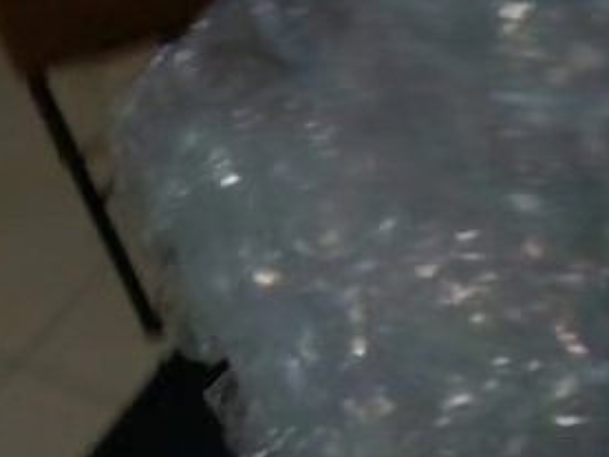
I need to know which is nearer the camera, the spot at (16,12) or the spot at (497,378). Answer: the spot at (497,378)
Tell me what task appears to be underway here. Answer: It looks like some clear, crinkly plastic wrapping is being handled, though the exact task isn't clear.
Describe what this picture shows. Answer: A blurry close-up shows shiny, translucent plastic wrapping filling most of the view, with a tiled floor, a thin dark leg and a brown surface at the left.
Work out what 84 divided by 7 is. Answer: 84 divided by 7 is 12.
Could you tell me how far apart the bubble wrap @ (484,310) and the spot at (473,440) really are? Answer: around 0.4 inches
distance camera the bubble wrap @ (484,310) Answer: around 2.9 inches
